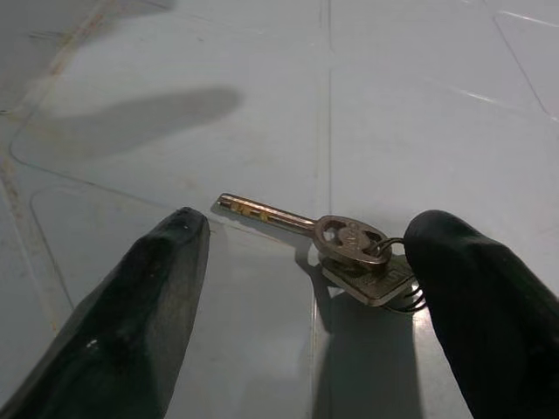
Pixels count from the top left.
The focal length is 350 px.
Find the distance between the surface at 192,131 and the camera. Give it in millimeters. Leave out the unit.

134

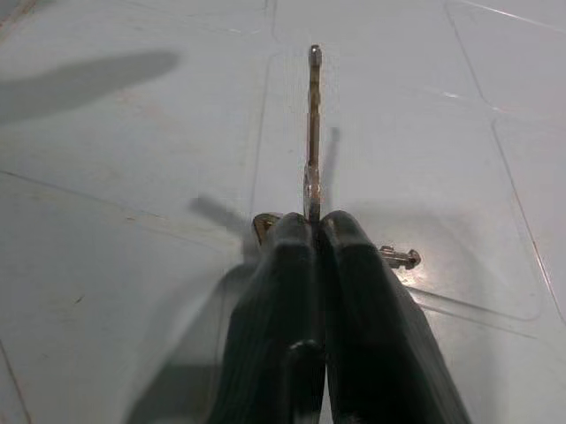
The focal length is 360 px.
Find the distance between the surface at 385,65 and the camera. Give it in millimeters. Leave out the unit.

176

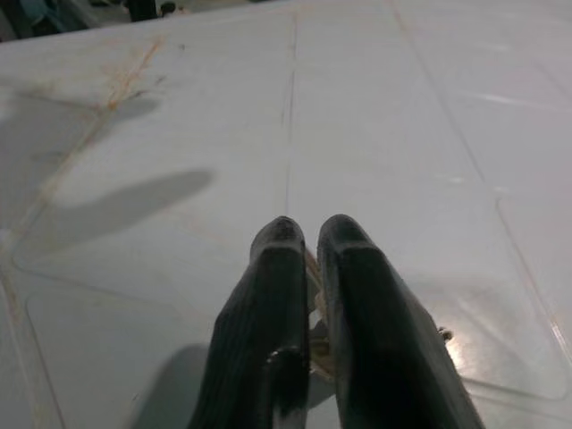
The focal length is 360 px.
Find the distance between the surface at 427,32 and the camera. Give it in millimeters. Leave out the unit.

326

